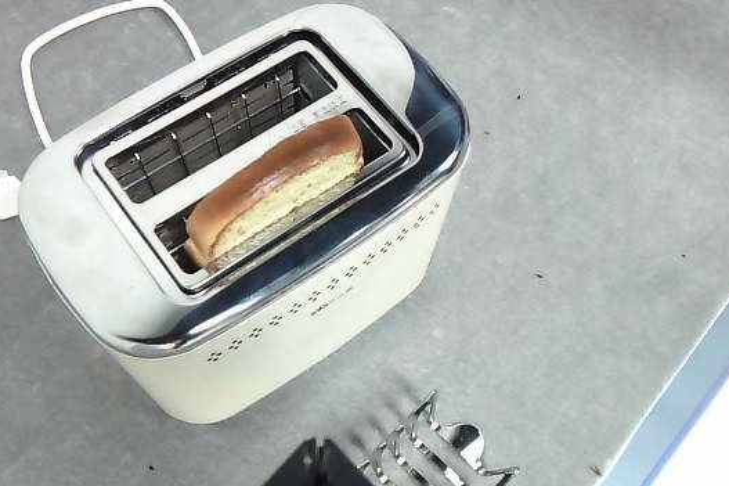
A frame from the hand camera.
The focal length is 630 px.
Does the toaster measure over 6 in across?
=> Yes.
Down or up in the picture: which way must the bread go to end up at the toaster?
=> Down.
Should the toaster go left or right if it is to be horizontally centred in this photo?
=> Right.
